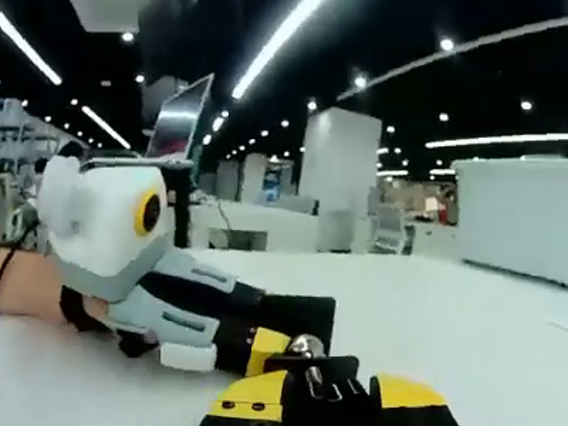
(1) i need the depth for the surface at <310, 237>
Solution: The surface at <310, 237> has a depth from the camera of 2256 mm.
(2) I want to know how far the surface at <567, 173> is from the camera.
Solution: The surface at <567, 173> is at a depth of 405 mm.
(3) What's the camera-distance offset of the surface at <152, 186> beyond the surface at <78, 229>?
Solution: The front-to-back separation from the surface at <78, 229> back to the surface at <152, 186> is 27 mm.
